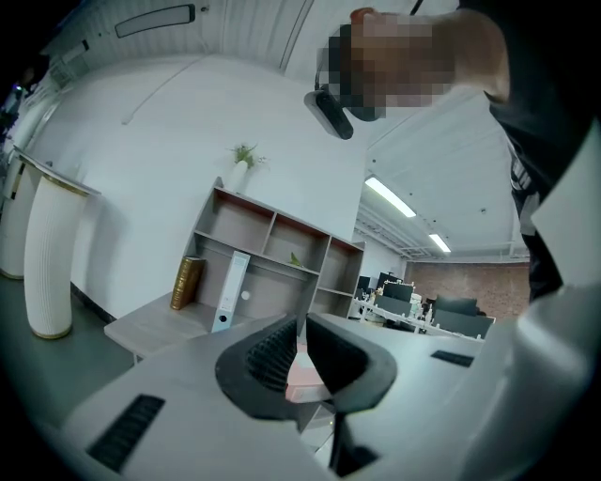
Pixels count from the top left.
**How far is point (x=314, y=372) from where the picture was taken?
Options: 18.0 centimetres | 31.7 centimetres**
31.7 centimetres

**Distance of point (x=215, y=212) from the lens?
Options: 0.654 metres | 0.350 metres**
0.654 metres

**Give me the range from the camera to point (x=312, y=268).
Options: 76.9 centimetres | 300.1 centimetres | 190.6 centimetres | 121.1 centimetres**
76.9 centimetres

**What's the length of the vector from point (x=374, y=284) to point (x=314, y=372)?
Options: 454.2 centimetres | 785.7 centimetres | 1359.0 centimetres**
454.2 centimetres

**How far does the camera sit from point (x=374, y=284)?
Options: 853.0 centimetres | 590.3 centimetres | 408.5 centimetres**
408.5 centimetres

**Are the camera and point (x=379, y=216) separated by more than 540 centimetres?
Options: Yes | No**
No

